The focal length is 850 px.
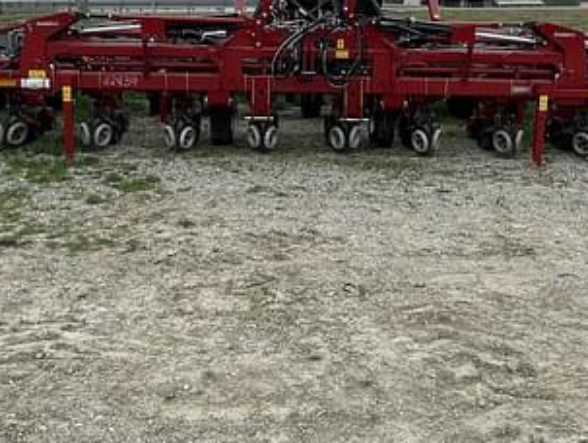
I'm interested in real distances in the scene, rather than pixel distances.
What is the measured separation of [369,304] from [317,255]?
0.99 meters

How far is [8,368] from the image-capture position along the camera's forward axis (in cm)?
416

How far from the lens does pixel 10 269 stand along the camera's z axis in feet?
18.3

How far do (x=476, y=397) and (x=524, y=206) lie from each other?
3.82m

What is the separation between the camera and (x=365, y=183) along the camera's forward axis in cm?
823

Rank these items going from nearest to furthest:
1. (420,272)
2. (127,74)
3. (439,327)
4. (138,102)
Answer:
1. (439,327)
2. (420,272)
3. (127,74)
4. (138,102)

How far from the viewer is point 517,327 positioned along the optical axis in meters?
4.70

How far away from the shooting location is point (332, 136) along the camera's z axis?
9.75 meters

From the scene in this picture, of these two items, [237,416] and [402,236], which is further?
[402,236]

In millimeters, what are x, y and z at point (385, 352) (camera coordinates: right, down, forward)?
(463, 657, 4352)

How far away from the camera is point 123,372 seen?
412 centimetres

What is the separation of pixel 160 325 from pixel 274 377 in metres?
0.90

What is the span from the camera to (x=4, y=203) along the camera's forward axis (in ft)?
23.8

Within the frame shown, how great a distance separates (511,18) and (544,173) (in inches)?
1294

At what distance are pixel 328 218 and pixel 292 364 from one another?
9.22 ft

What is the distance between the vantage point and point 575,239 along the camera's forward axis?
6.43 m

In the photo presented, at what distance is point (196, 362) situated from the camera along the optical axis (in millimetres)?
4237

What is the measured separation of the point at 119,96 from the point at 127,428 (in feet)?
22.4

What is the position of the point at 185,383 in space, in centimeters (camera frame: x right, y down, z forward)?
(-50, 75, 402)

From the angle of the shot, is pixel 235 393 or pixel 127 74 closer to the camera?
pixel 235 393

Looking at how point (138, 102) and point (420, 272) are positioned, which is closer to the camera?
point (420, 272)

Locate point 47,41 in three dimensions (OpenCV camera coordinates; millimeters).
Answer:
(-2694, -1965, 9127)

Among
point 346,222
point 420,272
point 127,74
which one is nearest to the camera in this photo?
point 420,272
